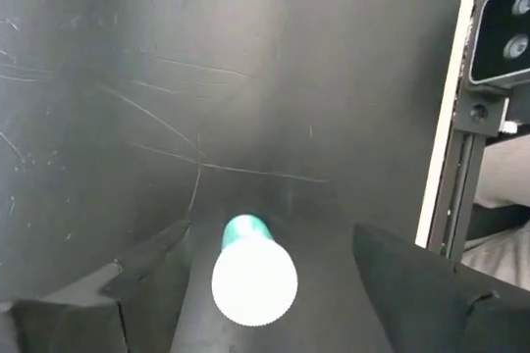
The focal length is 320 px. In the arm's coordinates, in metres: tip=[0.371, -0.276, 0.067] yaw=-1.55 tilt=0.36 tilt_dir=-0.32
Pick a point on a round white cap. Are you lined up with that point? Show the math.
Round white cap: pixel (254, 282)
Where the gripper would land: (275, 234)
Offset right in the image ≈ -0.009 m
Offset up in the image ≈ -0.014 m
Image right, in the arm's axes = (cos(yaw), sin(yaw)) = (cos(-1.55), sin(-1.55)) = (0.021, -1.000)
Image up, in the arm's axes = (-sin(yaw), cos(yaw)) = (1.000, 0.021)
Move = offset right · image right + offset up · image up = -0.009 · (0.021, -1.000) + (-0.014) · (1.000, 0.021) = (-0.014, 0.009) m
New position = tip + move = (0.371, -0.276) + (-0.014, 0.009) = (0.357, -0.267) m
Length of the move = √((-0.014)² + 0.009²) = 0.017 m
Lined up (within 0.02 m)? 0.017 < 0.02, so yes
